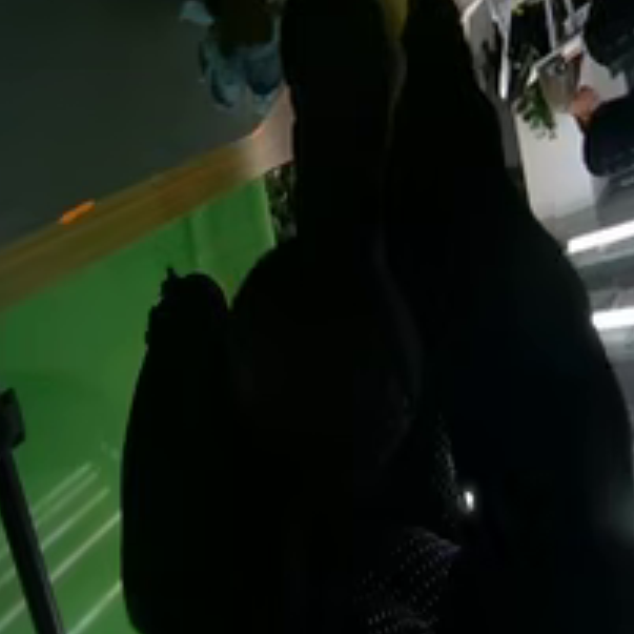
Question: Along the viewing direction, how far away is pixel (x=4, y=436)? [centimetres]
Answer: 32 centimetres

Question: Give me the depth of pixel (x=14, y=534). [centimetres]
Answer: 32 centimetres

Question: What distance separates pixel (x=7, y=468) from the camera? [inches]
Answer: 13 inches

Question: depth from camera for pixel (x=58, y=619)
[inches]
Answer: 13 inches

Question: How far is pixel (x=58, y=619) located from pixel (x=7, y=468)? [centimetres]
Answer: 10 centimetres

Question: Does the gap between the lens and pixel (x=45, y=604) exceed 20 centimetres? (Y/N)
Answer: Y

